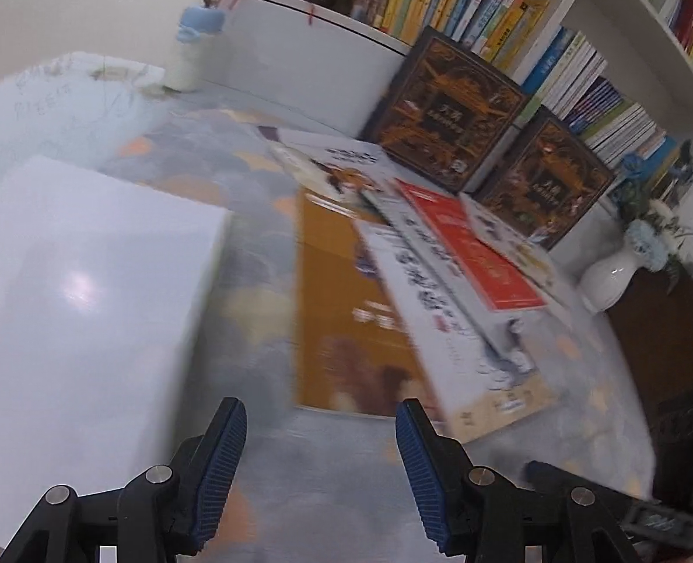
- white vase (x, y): (607, 275)
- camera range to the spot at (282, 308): 0.240 m
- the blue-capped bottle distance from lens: 0.391 m
